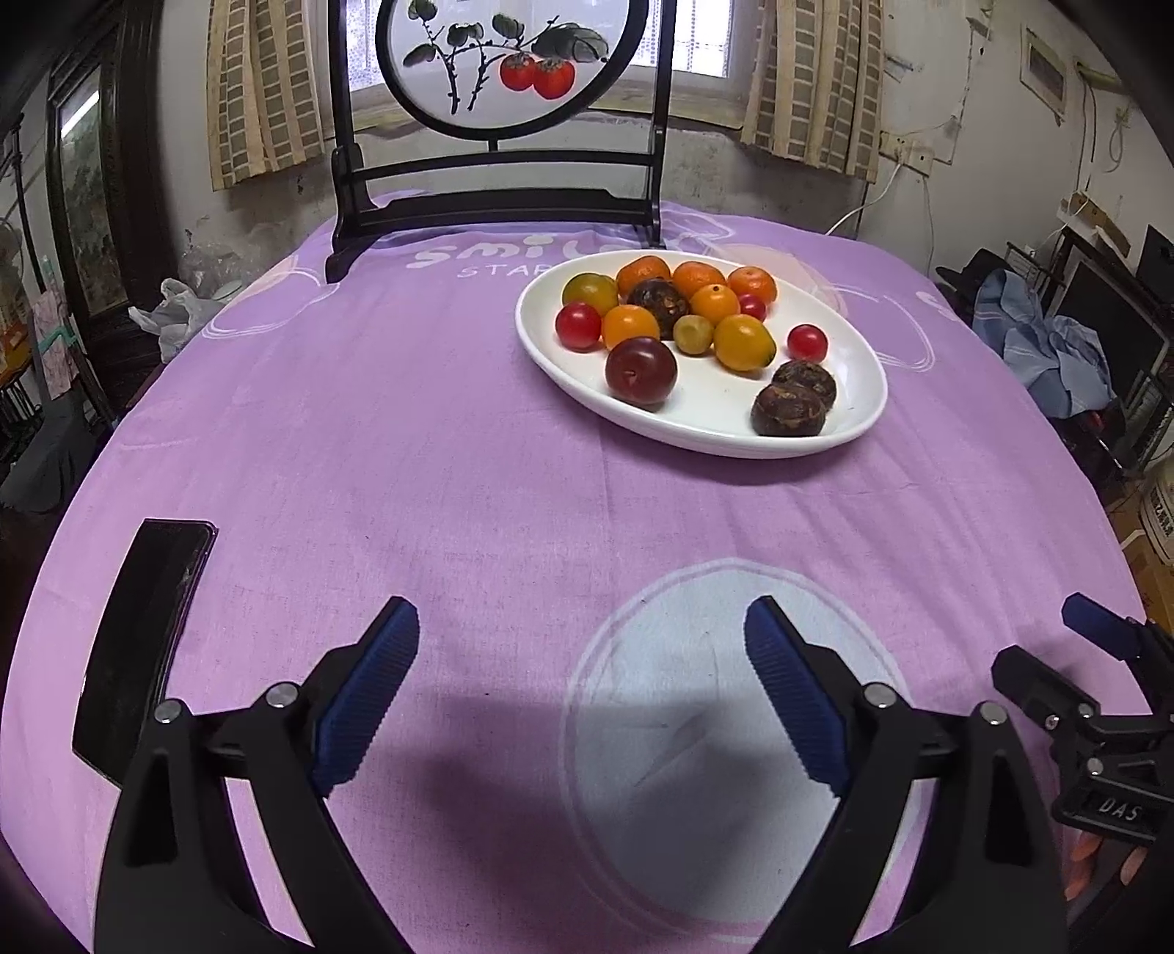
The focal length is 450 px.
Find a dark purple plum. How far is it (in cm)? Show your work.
Position in the image: (640, 369)
Edge pixels: (607, 356), (675, 384)
Size in the image = sqrt((675 - 607)^2 + (384 - 356)^2) = 74 px
Real size ≈ 3.9 cm
Depth = focal length * real size / size in the image = 450 * 3.9 / 74 = 23.7 cm
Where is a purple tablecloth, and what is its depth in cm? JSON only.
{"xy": [441, 441], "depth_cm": 23.6}
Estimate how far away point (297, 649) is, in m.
0.156
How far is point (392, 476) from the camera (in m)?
0.218
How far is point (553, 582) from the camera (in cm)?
18.6
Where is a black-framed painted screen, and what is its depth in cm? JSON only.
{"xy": [507, 111], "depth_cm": 33.4}
